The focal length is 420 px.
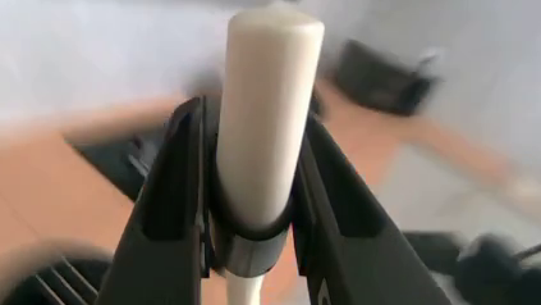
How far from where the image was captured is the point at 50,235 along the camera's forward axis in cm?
60.0

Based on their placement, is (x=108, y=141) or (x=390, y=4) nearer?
(x=108, y=141)

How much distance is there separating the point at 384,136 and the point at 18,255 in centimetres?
140.2

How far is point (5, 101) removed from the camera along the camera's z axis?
70.6cm

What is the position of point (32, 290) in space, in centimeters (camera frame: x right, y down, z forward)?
(-18.8, 10.9, 31.1)

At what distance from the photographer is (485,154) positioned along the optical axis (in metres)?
2.01

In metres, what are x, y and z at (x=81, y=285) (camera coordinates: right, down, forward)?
(-0.160, 0.112, 0.337)

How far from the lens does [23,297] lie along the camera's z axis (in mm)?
302

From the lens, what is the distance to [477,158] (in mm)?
1961

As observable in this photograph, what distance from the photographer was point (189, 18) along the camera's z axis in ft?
3.49

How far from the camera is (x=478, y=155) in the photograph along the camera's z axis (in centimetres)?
198.4

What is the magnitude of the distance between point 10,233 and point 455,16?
198.4cm

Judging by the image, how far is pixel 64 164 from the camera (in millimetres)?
756

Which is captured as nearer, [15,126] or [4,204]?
[4,204]

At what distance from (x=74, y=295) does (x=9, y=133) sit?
0.57 metres

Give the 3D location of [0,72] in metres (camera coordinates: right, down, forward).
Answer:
(-0.469, -0.138, 0.661)

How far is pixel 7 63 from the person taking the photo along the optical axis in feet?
2.18

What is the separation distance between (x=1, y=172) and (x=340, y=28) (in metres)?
1.61

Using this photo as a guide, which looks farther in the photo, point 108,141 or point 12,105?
point 108,141

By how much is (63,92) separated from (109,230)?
1.112 ft

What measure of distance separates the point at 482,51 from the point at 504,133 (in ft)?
1.23

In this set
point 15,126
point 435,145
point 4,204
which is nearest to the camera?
point 4,204

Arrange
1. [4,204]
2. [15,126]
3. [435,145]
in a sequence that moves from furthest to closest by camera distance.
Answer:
[435,145]
[15,126]
[4,204]
